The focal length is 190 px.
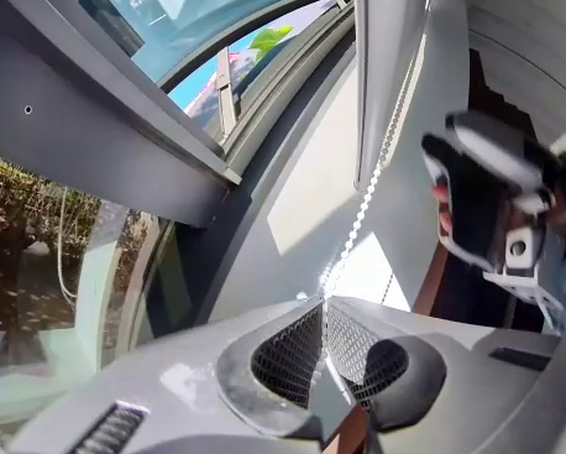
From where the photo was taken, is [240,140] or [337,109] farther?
[337,109]

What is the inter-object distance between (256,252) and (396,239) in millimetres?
194

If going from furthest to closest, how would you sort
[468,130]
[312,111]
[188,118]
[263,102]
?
1. [312,111]
2. [263,102]
3. [188,118]
4. [468,130]

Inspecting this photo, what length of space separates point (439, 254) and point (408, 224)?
0.07 m

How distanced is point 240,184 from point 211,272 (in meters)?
0.13

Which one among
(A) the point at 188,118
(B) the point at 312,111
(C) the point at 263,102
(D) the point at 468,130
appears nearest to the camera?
(D) the point at 468,130

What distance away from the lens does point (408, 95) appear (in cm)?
23.3

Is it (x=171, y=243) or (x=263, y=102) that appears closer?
(x=263, y=102)

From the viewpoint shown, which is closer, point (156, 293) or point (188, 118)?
point (188, 118)

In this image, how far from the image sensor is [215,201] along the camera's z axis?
25.5cm

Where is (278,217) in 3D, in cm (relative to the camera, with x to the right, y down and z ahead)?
(-0.6, -1.4, 27.2)

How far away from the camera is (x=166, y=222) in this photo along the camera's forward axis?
30.4 cm

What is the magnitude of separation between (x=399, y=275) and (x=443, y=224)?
10.2cm

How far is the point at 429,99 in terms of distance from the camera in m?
0.22

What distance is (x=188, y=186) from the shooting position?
0.20 meters

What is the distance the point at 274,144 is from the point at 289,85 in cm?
9.1

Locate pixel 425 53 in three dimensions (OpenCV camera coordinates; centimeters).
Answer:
(29.7, -38.2, 23.0)

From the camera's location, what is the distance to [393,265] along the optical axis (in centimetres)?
20.9

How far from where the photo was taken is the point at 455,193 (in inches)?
4.26

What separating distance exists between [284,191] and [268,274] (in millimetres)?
122

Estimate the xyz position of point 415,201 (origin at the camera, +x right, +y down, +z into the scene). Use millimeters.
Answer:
(178, -33, 210)

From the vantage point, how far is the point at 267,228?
10.80 inches

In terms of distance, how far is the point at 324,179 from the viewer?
0.26 meters
